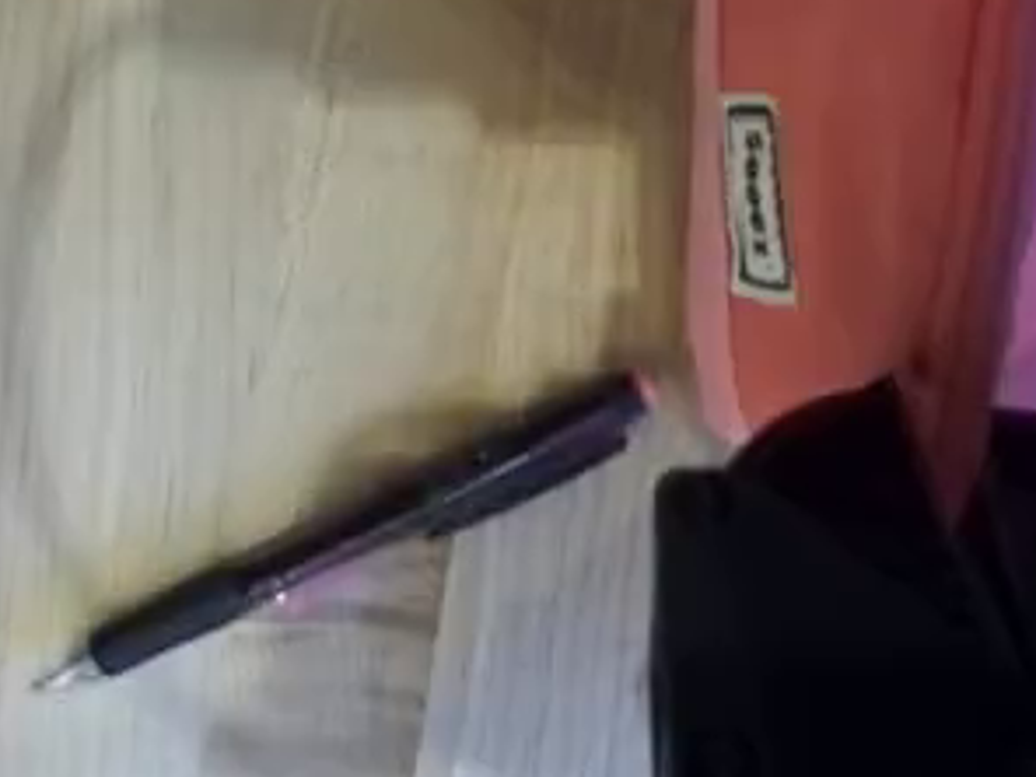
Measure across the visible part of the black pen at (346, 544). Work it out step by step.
Real size ≈ 14.5 cm
Opposite edges: (52, 689), (649, 396)
Size in pixels = sqrt((649 - 52)^2 + (689 - 396)^2) = 665 px
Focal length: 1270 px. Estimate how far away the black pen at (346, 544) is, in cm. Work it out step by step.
Depth = focal length * real size / size in pixels = 1270 * 14.5 / 665 = 27.7 cm
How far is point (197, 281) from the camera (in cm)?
26.7
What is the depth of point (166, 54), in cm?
26.0
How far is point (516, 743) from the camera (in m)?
0.28
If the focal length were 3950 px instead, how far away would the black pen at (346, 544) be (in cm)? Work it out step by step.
Depth = focal length * real size / size in pixels = 3950 * 14.5 / 665 = 86.1 cm
